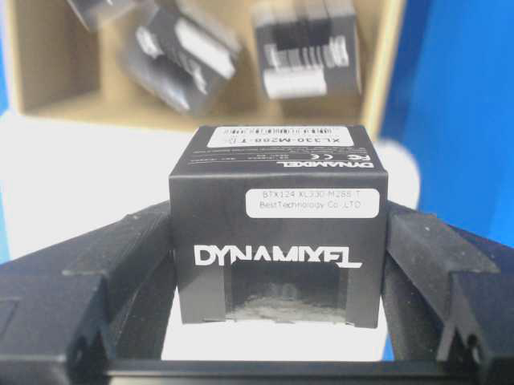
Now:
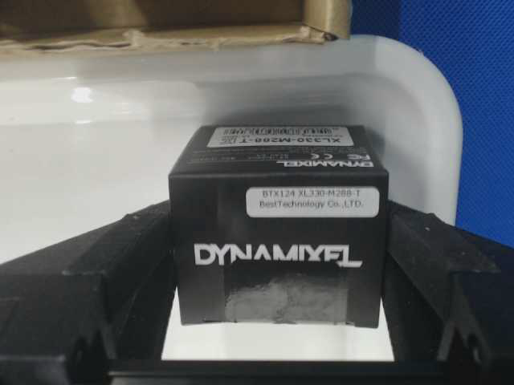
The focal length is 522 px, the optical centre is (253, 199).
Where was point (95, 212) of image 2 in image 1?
hidden
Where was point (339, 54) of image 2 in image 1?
hidden
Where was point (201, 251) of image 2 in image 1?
moved
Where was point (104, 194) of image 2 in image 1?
hidden
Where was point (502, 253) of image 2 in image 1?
on the gripper
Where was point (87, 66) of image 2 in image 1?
hidden
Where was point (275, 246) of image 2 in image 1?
moved
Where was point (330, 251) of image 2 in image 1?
moved
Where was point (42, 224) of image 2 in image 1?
hidden
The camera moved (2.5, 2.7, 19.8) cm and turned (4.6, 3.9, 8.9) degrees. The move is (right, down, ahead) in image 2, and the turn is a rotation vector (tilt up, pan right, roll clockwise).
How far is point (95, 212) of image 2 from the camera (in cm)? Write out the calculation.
Match in image 1: hidden, so can't triangulate
Estimated depth ~ 19.8 cm
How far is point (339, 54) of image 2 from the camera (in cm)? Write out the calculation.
Match in image 1: hidden, so can't triangulate
Estimated depth ~ 14.0 cm
